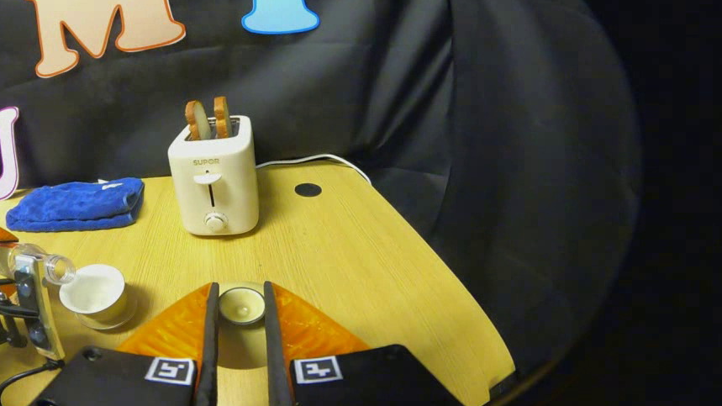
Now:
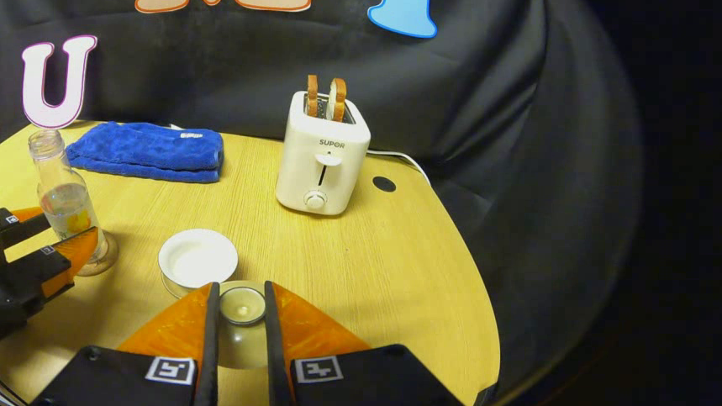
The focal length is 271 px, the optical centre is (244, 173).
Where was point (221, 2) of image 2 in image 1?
[106, 53]
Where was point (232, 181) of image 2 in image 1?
[148, 220]
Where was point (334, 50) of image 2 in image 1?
[222, 70]
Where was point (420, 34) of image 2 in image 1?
[301, 27]
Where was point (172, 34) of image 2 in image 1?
[75, 92]
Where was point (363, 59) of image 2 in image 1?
[253, 70]
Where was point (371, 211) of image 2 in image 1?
[291, 220]
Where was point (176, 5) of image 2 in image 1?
[68, 65]
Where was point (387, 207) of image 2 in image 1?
[310, 212]
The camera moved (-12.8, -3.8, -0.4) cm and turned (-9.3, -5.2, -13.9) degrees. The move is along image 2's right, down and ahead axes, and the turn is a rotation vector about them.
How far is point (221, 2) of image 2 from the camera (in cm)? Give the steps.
In image 1: (106, 53)
Lens distortion: too large to triangulate
Estimated depth: about 47.9 cm
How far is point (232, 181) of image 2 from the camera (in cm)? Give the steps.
In image 1: (148, 220)
Lens distortion: too large to triangulate
Estimated depth: about 52.3 cm
